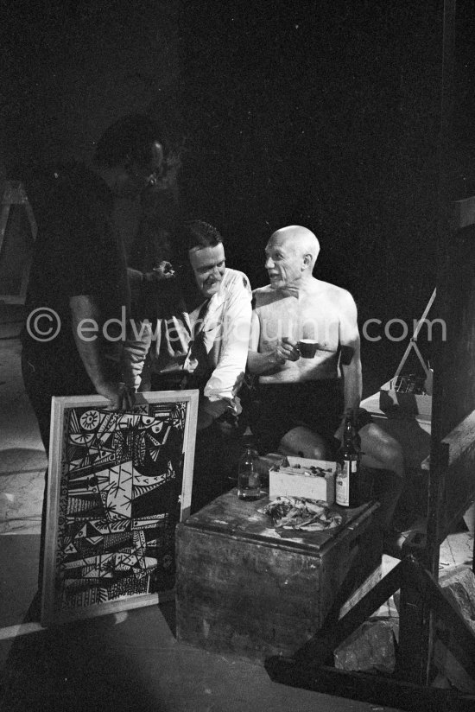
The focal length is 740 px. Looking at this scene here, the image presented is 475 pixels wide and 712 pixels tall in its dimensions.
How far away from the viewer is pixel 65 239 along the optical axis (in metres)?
3.47

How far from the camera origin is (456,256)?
2967 mm

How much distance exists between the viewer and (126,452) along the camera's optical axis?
370 cm

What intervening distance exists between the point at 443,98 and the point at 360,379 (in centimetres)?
161

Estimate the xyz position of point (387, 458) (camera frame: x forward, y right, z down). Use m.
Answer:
(4.13, 0.84, 0.57)

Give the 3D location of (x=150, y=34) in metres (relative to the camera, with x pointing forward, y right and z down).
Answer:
(3.50, -0.41, -1.53)

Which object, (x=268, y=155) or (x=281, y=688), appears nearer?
(x=281, y=688)

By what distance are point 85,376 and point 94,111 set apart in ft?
4.12

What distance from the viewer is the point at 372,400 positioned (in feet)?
13.6

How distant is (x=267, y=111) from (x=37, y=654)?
2825 millimetres

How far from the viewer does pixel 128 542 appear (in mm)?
3740

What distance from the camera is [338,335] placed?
3867mm

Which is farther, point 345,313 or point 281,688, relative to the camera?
point 345,313

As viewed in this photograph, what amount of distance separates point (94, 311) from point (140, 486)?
914 mm

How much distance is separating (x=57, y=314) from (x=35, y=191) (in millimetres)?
581

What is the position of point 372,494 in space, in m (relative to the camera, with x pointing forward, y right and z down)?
(4.10, 0.75, 0.77)

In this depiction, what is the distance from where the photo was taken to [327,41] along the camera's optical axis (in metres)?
3.66

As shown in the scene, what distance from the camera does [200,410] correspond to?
3.97 m

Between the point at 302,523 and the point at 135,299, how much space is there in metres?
1.35

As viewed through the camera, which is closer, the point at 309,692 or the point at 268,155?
the point at 309,692

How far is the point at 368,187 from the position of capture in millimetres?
3750
